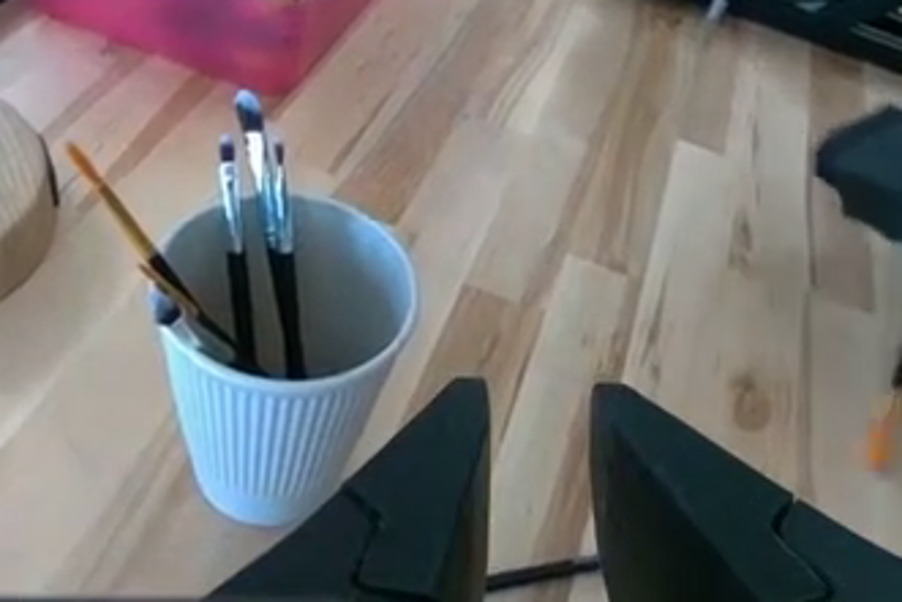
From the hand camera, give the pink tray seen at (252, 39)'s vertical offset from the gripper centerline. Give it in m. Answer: 0.015m up
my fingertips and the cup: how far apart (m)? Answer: approx. 0.174m
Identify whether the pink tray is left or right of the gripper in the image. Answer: left
